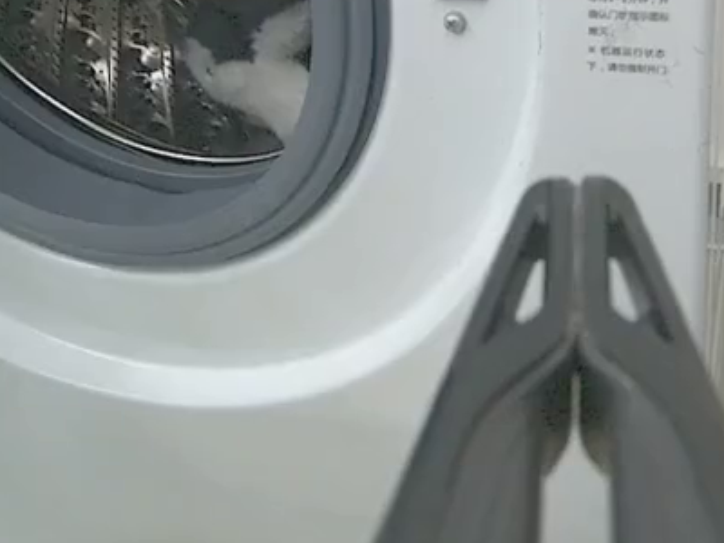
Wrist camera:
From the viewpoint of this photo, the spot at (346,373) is 46.9 centimetres away.
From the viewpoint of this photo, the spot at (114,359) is 55.9 centimetres away.
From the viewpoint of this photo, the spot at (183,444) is 55.7 centimetres away.
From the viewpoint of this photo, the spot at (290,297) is 47.6 centimetres away.
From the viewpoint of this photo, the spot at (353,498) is 53.2 centimetres away.
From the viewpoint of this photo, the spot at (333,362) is 48.0 centimetres away.
